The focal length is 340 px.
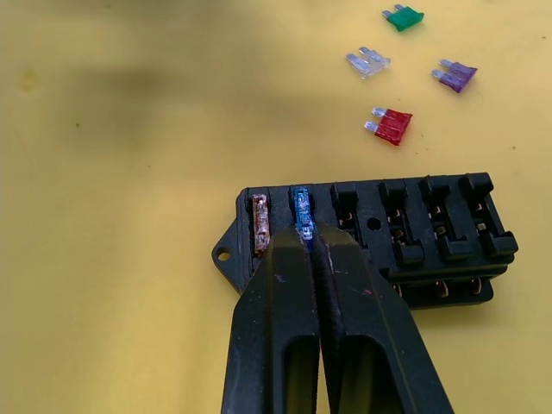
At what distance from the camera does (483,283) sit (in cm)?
12.1

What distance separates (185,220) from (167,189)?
0.058 ft

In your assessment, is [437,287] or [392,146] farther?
[392,146]

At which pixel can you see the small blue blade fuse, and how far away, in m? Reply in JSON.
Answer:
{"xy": [302, 211], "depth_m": 0.112}

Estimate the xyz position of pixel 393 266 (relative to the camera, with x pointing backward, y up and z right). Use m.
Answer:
(-0.111, -0.020, 0.038)

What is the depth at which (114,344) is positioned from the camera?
12.2 centimetres

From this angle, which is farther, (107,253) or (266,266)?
(107,253)

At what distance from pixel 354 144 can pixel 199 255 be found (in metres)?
0.09

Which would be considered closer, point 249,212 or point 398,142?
point 249,212

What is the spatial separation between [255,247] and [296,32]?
14.2cm

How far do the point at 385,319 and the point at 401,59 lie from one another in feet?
0.57

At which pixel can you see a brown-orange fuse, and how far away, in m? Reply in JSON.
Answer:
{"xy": [260, 224], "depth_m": 0.118}

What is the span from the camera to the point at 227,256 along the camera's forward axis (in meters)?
0.13

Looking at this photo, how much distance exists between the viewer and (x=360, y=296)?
0.07 metres

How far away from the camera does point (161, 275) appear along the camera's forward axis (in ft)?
0.44

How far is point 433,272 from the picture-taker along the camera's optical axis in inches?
4.41

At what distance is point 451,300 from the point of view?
122mm

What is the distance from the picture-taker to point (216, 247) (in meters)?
0.12

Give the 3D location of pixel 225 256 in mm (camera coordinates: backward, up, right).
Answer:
(-126, -19, -19)
